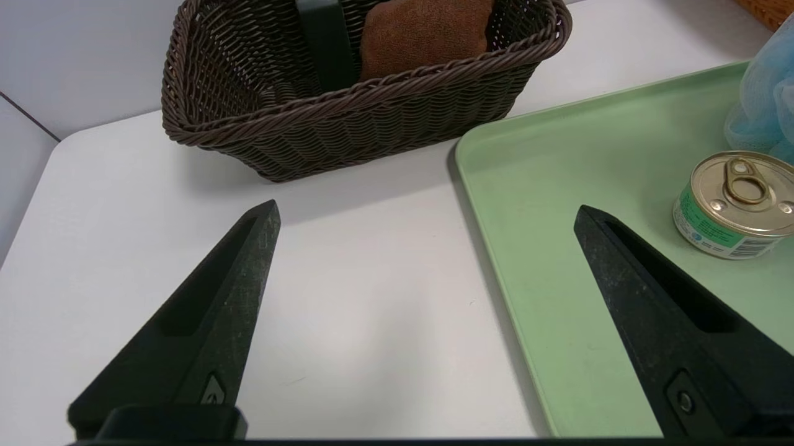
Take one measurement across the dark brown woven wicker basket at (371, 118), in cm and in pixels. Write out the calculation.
Real size ≈ 27.5 cm
Opposite edges: (162, 90), (521, 90)
Apparent size = 521 − 162 = 359 px
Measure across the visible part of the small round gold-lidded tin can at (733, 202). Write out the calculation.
Real size ≈ 7.3 cm
Opposite edges: (733, 150), (733, 259)
Apparent size = 259 − 150 = 109 px
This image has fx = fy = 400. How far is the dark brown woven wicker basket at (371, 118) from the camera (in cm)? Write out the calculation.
Distance from the camera = focal length × real size ÷ apparent size = 400 × 27.5 ÷ 359 = 30.6 cm
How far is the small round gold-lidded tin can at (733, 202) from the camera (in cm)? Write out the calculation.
Distance from the camera = focal length × real size ÷ apparent size = 400 × 7.3 ÷ 109 = 26.8 cm
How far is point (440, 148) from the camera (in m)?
0.360
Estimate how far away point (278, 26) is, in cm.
39.4
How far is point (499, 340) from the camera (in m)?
0.260
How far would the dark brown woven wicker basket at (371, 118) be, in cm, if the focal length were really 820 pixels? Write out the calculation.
Distance from the camera = focal length × real size ÷ apparent size = 820 × 27.5 ÷ 359 = 62.8 cm
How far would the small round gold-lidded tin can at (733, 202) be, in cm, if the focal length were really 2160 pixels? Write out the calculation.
Distance from the camera = focal length × real size ÷ apparent size = 2160 × 7.3 ÷ 109 = 144.7 cm
